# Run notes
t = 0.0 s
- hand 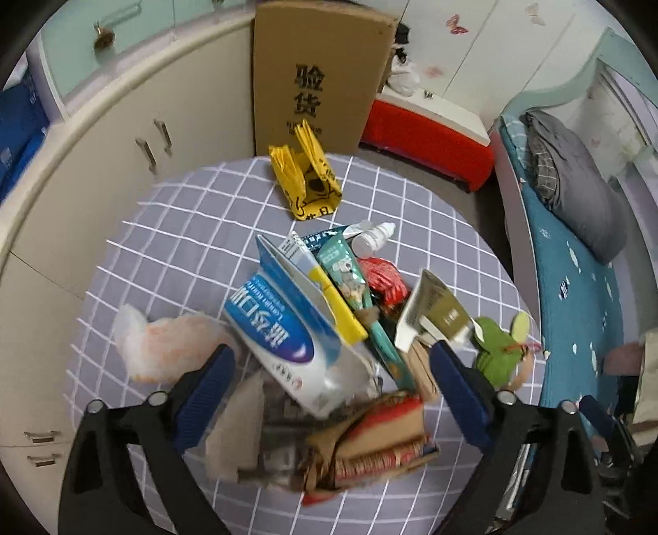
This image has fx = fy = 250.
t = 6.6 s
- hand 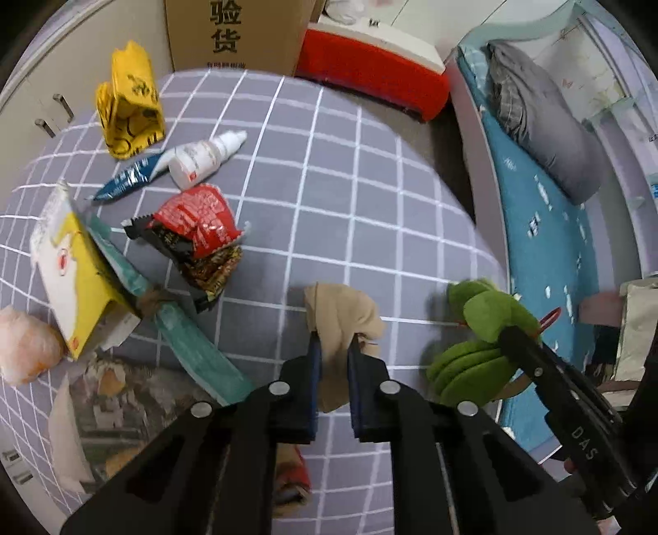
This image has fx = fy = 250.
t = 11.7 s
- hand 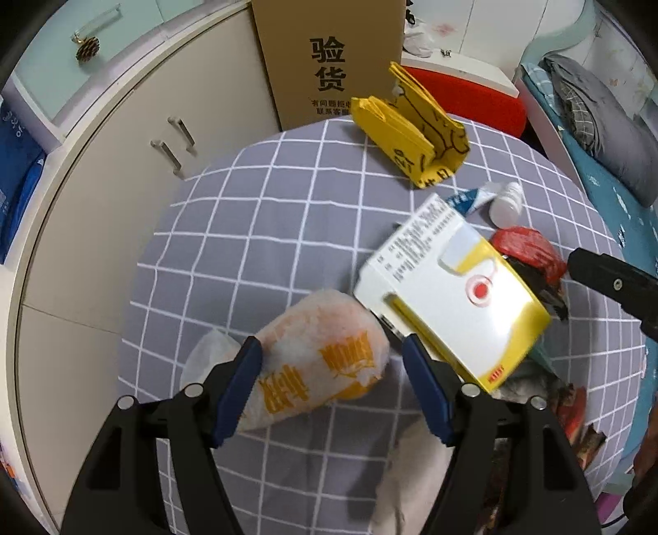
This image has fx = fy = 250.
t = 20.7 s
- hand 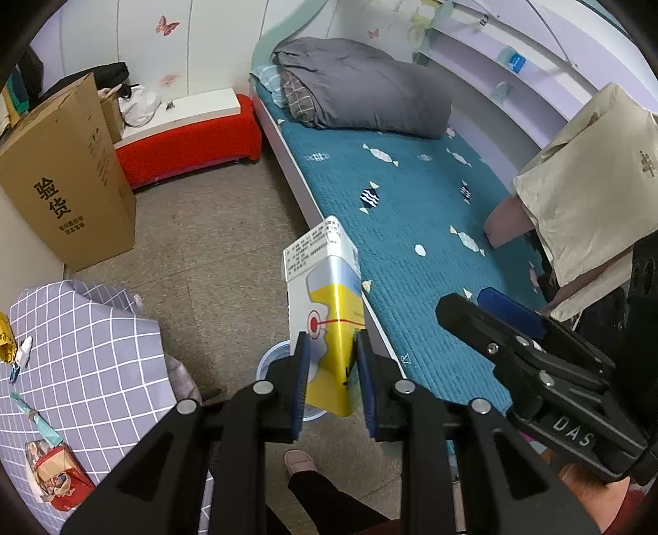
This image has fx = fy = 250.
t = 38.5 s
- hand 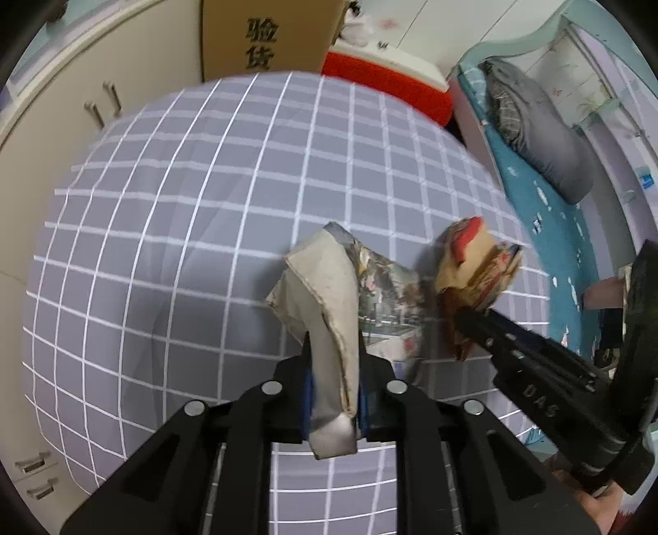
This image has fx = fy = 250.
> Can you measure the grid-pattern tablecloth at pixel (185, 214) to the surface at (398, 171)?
0.188 m
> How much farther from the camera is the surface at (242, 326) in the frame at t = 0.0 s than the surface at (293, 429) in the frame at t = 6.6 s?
0.119 m
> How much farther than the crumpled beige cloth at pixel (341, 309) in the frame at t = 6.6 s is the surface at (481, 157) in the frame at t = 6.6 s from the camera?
0.667 m
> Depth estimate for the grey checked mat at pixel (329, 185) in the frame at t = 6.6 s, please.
0.173 m
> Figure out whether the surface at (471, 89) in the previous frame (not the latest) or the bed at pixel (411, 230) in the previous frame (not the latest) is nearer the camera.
the bed at pixel (411, 230) in the previous frame (not the latest)
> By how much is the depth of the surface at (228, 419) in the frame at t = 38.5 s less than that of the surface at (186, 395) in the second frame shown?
0.051 m
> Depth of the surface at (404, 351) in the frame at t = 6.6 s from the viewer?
0.166 m
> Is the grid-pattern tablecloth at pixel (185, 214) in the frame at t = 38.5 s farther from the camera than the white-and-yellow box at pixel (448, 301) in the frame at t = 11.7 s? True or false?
true
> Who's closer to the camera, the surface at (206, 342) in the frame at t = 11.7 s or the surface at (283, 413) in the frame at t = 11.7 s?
the surface at (283, 413) in the frame at t = 11.7 s
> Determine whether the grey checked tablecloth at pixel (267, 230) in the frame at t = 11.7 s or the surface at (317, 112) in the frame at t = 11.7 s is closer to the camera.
the grey checked tablecloth at pixel (267, 230) in the frame at t = 11.7 s
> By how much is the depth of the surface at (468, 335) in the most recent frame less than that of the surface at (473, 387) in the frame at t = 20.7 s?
0.440 m
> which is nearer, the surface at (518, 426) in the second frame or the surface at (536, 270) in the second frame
the surface at (518, 426) in the second frame
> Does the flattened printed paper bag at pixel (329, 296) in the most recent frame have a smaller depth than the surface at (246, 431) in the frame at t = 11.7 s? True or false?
true
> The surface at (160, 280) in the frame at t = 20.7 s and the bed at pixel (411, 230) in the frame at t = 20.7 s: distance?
1.050 m
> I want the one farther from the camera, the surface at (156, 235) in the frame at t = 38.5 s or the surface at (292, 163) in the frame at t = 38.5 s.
the surface at (292, 163) in the frame at t = 38.5 s
